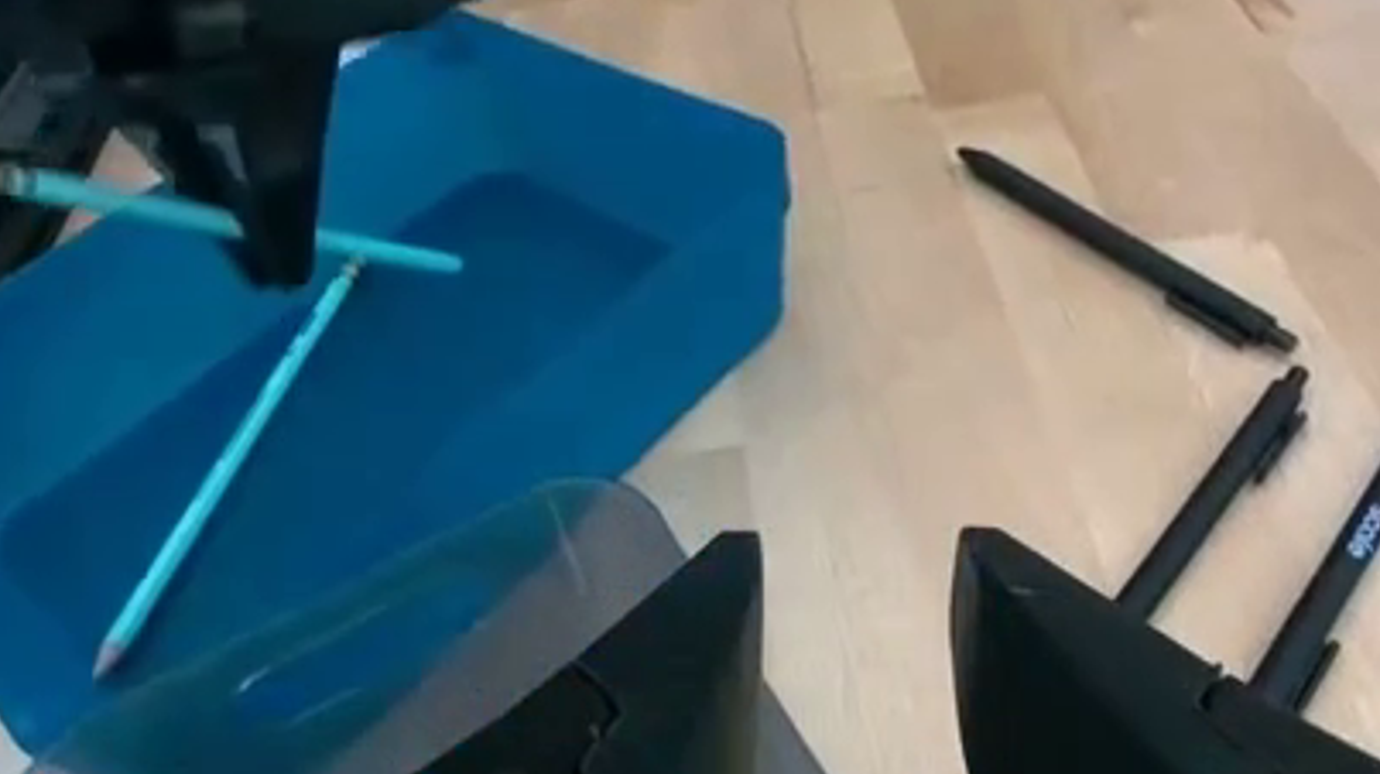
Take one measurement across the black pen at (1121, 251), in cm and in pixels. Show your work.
Real size ≈ 14.0 cm
Edge pixels: (960, 155), (1289, 352)
Size in pixels = √((1289 − 960)² + (352 − 155)²) = 383 px
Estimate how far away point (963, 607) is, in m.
0.096
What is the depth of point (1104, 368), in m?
0.351
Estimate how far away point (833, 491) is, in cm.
33.4
